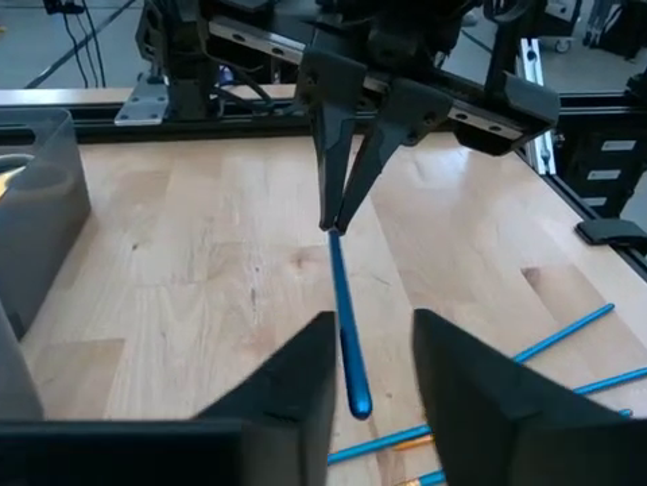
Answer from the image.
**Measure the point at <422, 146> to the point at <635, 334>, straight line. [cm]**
28.8 centimetres

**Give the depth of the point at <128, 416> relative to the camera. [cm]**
23.2 centimetres

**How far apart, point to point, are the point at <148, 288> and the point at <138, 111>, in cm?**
27.2 centimetres

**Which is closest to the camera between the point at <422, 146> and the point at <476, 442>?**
the point at <476, 442>

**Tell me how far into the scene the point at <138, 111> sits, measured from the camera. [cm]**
49.5 centimetres

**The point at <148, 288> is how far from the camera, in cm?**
31.0 centimetres

